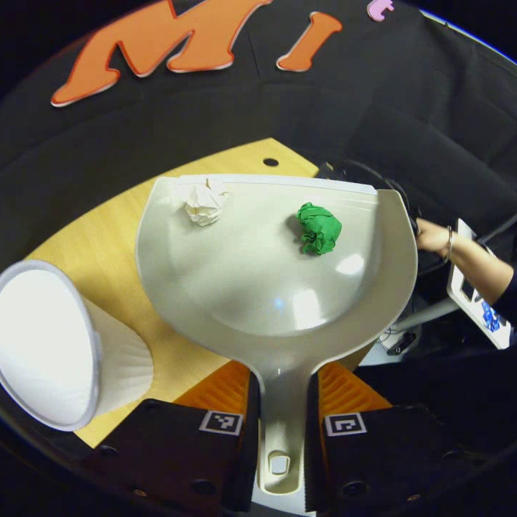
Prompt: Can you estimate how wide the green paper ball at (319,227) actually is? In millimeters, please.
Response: Approx. 32 millimeters

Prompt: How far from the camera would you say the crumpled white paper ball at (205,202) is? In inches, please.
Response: Approx. 6.4 inches

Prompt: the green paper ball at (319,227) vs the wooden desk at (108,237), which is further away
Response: The wooden desk

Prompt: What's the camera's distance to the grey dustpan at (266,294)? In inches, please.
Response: Approx. 6.5 inches

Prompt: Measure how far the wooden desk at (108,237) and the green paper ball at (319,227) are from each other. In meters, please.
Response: Approx. 0.549 meters

